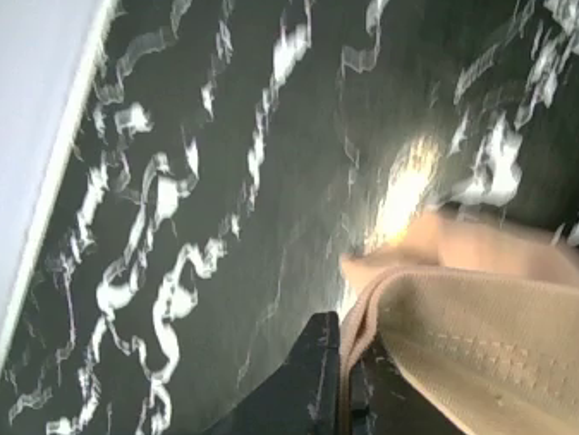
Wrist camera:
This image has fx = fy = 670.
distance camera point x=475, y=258 That's 12.5 in.
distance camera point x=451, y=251 That's 12.8 in.
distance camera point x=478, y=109 That's 13.0 in.
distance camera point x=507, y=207 That's 13.0 in.
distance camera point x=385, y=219 That's 13.9 in.
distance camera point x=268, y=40 That's 14.5 in.
